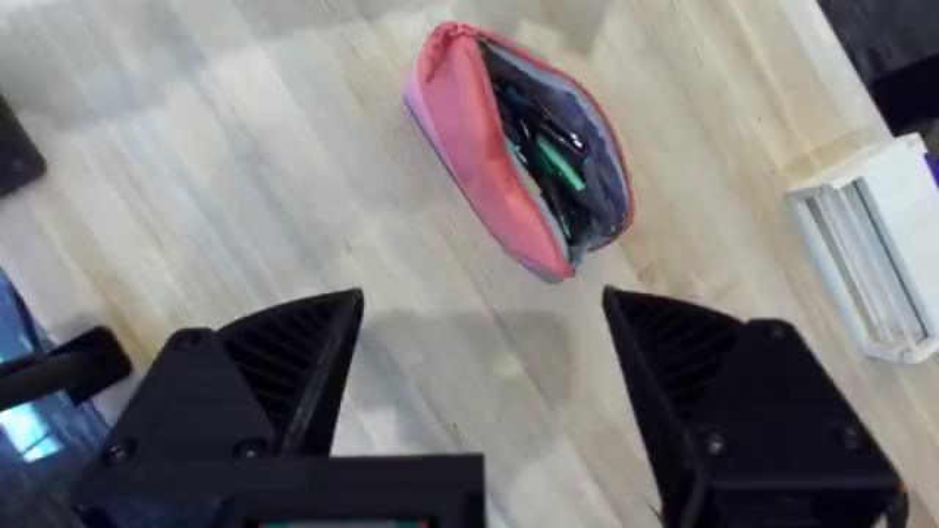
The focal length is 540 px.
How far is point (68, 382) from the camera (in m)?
0.379
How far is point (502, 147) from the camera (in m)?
0.411
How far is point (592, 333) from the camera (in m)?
0.499
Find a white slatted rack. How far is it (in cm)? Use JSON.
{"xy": [866, 264], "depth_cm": 51.1}
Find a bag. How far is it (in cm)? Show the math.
Pixel: (484, 132)
Edges: (459, 185), (586, 90)
Span in the image = √((586 - 459)² + (185 - 90)²) = 159 px
True span ≈ 12.7 cm
Distance from the camera = focal length · true span / span in the image = 540 · 12.7 / 159 = 43.1 cm
